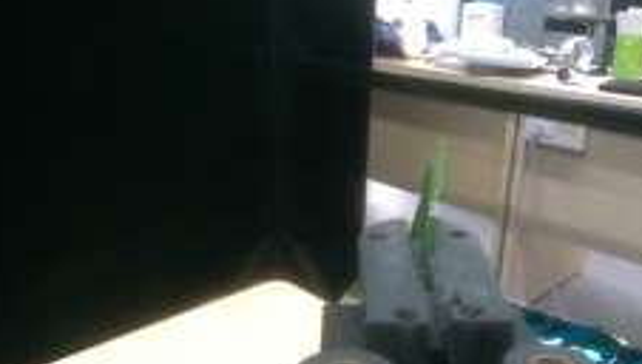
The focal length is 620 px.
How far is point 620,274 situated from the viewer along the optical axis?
86.47 inches

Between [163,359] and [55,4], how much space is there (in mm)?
917

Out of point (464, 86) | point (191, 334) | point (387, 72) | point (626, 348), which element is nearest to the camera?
point (626, 348)

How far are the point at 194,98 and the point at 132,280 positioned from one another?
466 millimetres

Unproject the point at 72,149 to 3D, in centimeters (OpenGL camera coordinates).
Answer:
(-52.6, 6.7, -135.3)

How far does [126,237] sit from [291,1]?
2.243 feet

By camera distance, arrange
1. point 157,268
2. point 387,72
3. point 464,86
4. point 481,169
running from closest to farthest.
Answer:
1. point 464,86
2. point 387,72
3. point 157,268
4. point 481,169

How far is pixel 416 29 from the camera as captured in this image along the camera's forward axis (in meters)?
2.076

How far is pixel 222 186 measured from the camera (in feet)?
5.331

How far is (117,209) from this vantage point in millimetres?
1453

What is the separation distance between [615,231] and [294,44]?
947mm

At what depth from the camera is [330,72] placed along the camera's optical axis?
1.490 meters

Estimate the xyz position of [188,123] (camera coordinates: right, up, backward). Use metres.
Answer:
(-0.314, 0.137, -1.521)

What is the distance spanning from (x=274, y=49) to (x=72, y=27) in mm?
453

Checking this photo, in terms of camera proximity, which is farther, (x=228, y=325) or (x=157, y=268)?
(x=157, y=268)

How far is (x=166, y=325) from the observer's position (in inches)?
26.49

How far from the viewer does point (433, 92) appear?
1268 mm

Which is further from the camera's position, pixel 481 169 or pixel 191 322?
pixel 481 169

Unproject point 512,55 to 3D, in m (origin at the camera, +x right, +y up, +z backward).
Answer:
(0.561, 0.366, -1.801)

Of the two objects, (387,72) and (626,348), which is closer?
(626,348)

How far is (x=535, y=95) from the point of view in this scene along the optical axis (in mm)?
1128

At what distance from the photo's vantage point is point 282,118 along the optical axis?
63.00 inches

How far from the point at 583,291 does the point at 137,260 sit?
4.883 ft
